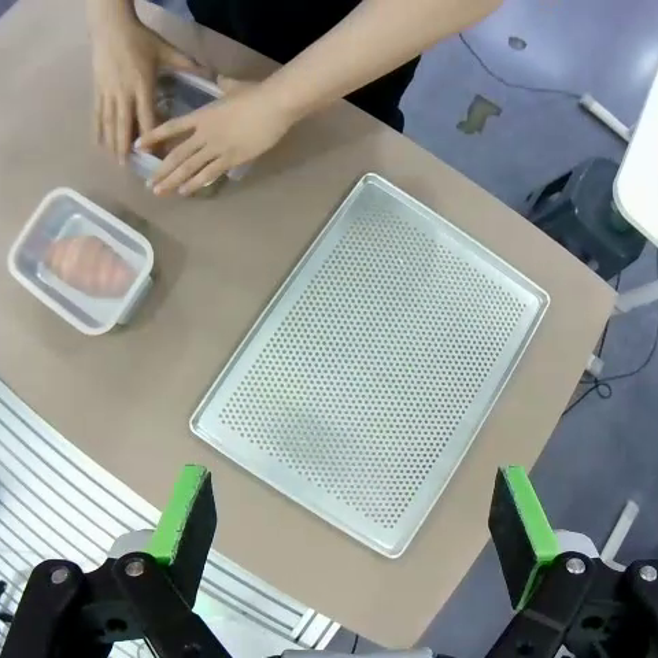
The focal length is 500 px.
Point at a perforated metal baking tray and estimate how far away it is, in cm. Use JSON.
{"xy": [354, 398], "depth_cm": 60.5}
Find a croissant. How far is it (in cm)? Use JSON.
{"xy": [85, 263], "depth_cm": 54.9}
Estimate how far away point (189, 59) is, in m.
0.557
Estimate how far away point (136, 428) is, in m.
0.571
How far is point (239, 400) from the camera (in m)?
0.589
